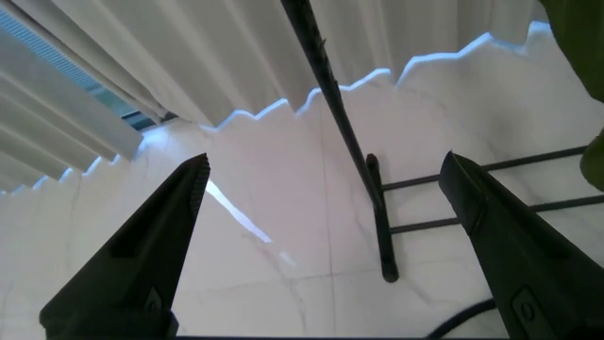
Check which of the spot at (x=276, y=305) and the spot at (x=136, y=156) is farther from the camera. The spot at (x=136, y=156)
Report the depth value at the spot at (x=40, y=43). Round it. 1.2 m
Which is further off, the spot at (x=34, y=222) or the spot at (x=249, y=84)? The spot at (x=34, y=222)
